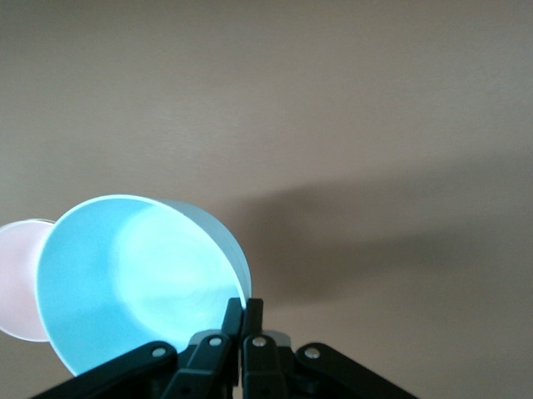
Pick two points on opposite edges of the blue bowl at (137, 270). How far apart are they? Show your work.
Actual size ≈ 10.5 cm
Edges: (37, 297), (240, 250)
Apparent size = sqrt((240 - 37)^2 + (297 - 250)^2) = 208 px
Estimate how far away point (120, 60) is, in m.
0.324
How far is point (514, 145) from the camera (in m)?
0.300
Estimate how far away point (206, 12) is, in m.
0.310
